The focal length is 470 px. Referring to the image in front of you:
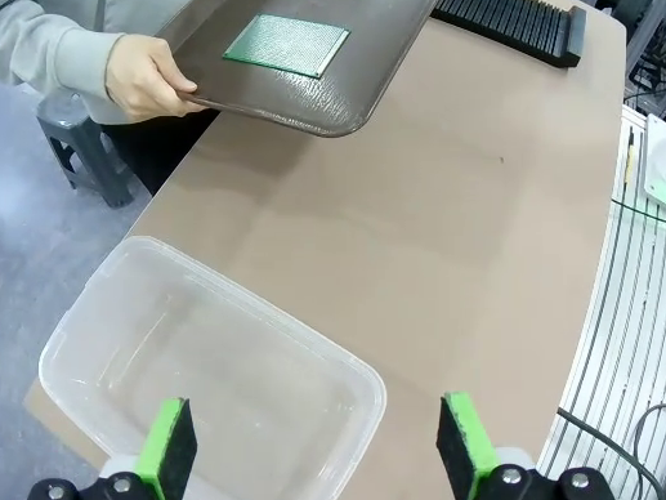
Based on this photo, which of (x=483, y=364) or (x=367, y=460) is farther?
(x=483, y=364)

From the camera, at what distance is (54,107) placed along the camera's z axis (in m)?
1.27

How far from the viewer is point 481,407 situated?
0.50m

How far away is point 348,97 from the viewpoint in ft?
1.38

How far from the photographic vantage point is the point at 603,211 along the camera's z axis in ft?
2.01

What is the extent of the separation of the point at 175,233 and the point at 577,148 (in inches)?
24.21

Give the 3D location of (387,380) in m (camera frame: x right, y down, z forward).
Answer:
(0.062, 0.147, 0.509)

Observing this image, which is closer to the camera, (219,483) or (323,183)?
(219,483)

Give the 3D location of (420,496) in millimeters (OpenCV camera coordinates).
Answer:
(98, 269, 454)

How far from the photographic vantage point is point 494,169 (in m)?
0.63

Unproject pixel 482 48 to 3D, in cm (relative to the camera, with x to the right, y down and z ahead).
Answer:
(26.6, -35.6, 74.3)

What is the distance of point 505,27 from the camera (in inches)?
29.32

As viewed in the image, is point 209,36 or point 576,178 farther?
point 576,178

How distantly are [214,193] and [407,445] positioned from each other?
40.0 cm

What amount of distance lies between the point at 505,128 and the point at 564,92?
0.17 metres

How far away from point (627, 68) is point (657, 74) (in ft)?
0.93

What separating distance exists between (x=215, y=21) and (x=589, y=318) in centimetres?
70.9

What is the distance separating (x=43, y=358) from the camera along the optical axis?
0.41 meters

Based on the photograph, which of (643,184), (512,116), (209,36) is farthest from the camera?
(643,184)

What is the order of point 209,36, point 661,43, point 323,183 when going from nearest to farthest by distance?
point 209,36 → point 323,183 → point 661,43

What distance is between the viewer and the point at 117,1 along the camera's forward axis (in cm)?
48.4

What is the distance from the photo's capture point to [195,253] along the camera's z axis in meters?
0.57

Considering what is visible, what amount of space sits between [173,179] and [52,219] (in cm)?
129.6
